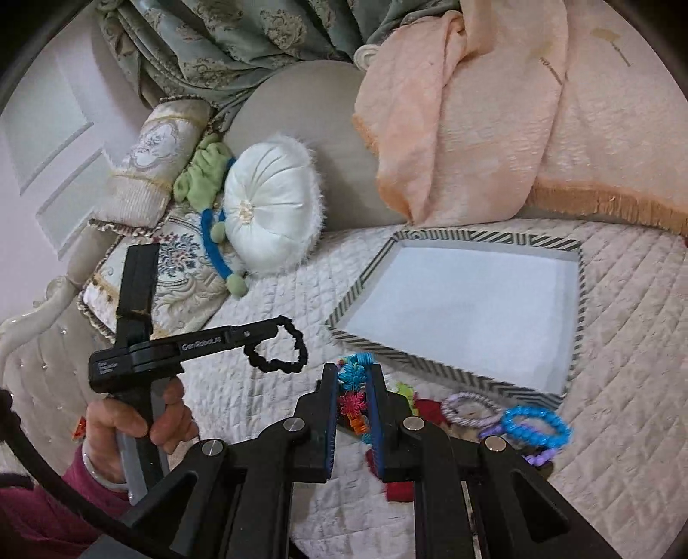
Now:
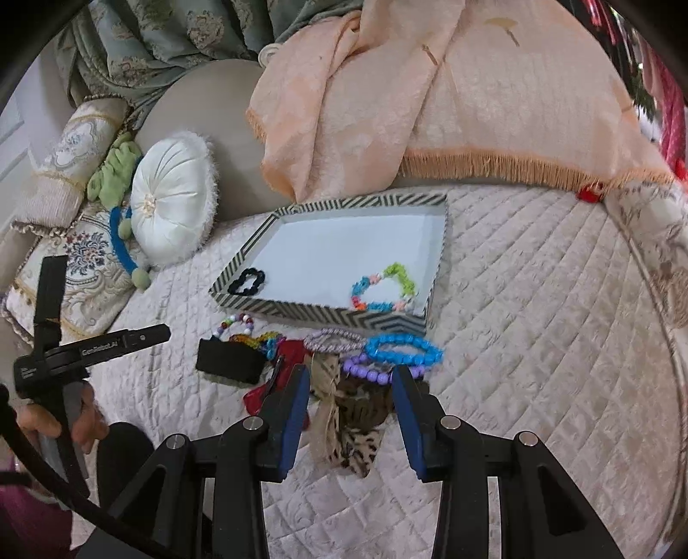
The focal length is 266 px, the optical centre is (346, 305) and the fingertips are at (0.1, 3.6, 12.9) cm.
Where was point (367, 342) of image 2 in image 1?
[504, 414]
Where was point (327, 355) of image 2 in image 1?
[466, 428]
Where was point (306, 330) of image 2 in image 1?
[439, 387]
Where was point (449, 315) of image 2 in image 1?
[579, 388]
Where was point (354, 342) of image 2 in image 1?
[489, 411]
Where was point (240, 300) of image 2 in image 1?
[364, 342]
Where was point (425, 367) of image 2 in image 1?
[556, 450]
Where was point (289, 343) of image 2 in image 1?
[423, 403]
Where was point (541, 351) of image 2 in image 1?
[647, 434]
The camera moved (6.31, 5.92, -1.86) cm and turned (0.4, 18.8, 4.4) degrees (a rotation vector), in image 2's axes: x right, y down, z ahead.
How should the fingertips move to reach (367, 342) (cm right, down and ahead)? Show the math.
Same point in image 1: (504, 414)
Lens distortion: too large to triangulate
Estimated depth ≈ 26.3 cm
Right of the camera = (x - centre x) × depth / focal length = (367 - 346) × 26.3 / 266 = 2.1 cm
Down from the camera = (y - centre y) × depth / focal length = (342 - 305) × 26.3 / 266 = 3.7 cm
From the fingertips = (right, down, depth) - fingertips = (2.1, 3.7, 26.3) - (0.1, 3.6, 12.9) = (2.0, 0.1, 13.4) cm
Is that point where the fingertips would close? no
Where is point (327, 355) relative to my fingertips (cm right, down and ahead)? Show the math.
Same point in image 1: (466, 428)
Lens distortion: too large to triangulate
Estimated depth ≈ 24.6 cm
Right of the camera = (x - centre x) × depth / focal length = (327 - 346) × 24.6 / 266 = -1.8 cm
Down from the camera = (y - centre y) × depth / focal length = (355 - 305) × 24.6 / 266 = 4.6 cm
From the fingertips = (right, down, depth) - fingertips = (-1.8, 4.6, 24.6) - (0.1, 3.6, 12.9) = (-1.9, 1.0, 11.7) cm
Is that point where the fingertips would close? no
